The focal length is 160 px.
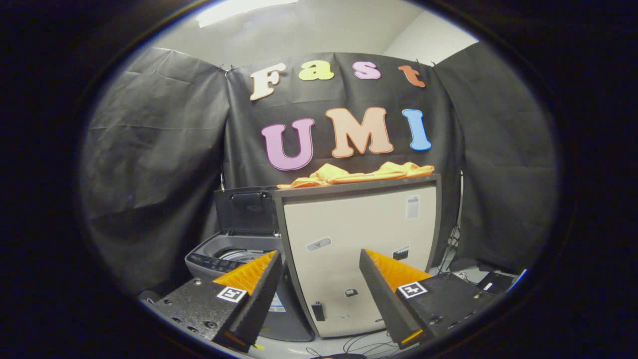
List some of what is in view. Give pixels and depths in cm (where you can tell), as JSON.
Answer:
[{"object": "pale cabinet", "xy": [356, 248], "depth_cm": 36.7}, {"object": "washer", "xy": [234, 260]}, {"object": "clothes", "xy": [357, 175]}]

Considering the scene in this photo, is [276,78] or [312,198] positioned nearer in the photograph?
[312,198]

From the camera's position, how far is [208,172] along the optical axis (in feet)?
2.296

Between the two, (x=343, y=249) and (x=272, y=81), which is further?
(x=272, y=81)

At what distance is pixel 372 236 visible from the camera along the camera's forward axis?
1.189ft

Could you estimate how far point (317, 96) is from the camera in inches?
32.75

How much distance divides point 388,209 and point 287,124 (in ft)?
2.515

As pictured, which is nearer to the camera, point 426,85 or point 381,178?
point 381,178

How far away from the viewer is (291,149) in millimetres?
871

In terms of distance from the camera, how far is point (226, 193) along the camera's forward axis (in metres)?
0.690

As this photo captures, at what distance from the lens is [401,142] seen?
0.869 metres

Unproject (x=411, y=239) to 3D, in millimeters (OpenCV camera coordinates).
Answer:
(230, 160, 361)

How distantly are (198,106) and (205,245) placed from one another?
80.2cm

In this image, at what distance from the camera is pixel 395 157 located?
881mm

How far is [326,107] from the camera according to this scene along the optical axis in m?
0.839

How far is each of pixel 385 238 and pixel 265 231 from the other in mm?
555

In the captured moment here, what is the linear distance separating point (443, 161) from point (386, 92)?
64.1 cm

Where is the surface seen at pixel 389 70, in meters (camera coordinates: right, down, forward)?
(0.483, -0.972, 0.821)
